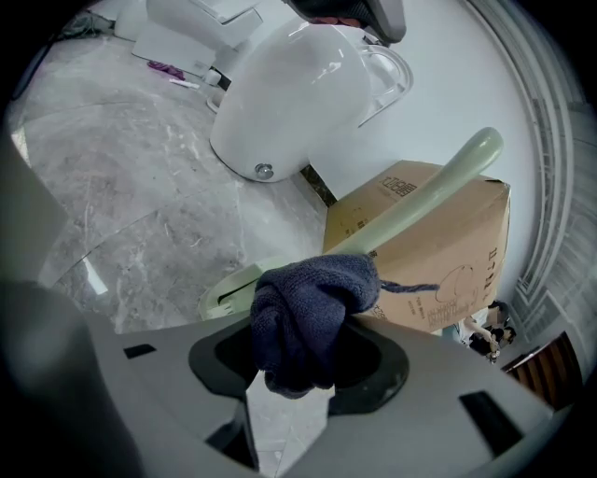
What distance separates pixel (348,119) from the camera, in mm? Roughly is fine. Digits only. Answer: 316
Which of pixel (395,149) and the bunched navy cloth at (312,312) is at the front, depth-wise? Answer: bunched navy cloth at (312,312)
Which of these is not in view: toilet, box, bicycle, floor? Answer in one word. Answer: Bicycle
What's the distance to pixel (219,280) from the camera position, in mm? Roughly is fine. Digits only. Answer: 218
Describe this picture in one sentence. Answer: A gripper holds a bunched dark blue cloth above a grey marbled floor, with a pale green long-handled object, a cardboard box and a white toilet in view.
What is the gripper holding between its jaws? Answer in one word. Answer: Cloth
